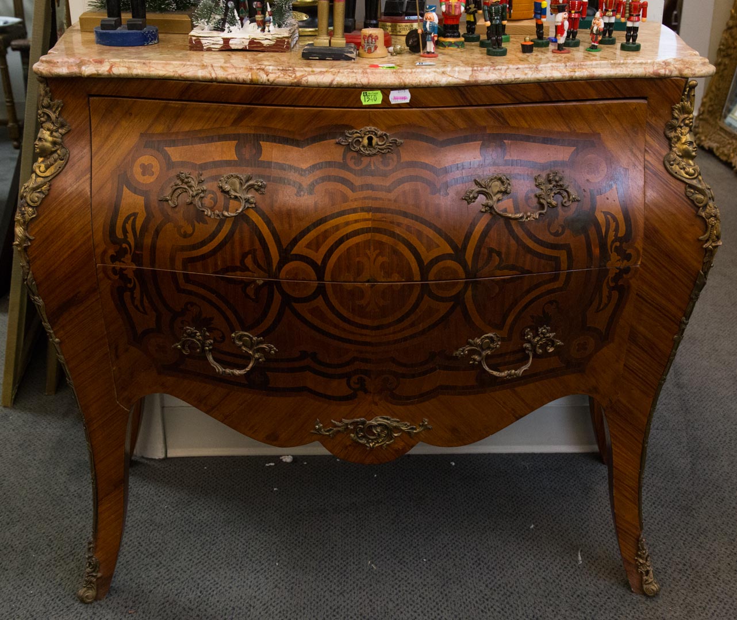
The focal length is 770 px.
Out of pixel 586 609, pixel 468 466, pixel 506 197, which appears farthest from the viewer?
pixel 468 466

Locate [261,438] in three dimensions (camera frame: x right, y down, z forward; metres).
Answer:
(-0.20, 0.24, 1.45)

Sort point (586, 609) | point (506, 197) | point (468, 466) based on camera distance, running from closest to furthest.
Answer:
point (506, 197)
point (586, 609)
point (468, 466)

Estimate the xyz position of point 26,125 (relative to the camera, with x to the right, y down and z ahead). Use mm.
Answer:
(-847, -457, 1913)

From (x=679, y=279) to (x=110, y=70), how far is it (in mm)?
992

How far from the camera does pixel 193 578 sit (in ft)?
5.24

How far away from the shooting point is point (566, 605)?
1.54 meters

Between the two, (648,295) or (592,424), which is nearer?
(648,295)

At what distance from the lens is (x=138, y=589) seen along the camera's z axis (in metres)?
1.57

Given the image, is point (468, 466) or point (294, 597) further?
point (468, 466)

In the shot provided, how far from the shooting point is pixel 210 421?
1.91 m

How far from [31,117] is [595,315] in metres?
1.44

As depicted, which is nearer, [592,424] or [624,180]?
[624,180]

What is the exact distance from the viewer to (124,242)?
4.17 feet

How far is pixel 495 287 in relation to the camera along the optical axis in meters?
1.28

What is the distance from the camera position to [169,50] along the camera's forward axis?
4.37 ft

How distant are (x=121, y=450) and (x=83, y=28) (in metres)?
0.80

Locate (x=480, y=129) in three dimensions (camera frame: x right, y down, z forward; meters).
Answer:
(0.18, -0.29, 1.25)

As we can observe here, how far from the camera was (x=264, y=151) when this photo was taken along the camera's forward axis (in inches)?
48.9

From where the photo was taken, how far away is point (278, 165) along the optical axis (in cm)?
124

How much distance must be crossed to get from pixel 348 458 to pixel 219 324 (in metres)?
0.36

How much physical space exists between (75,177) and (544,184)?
76 cm

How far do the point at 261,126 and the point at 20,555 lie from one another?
1.07 meters
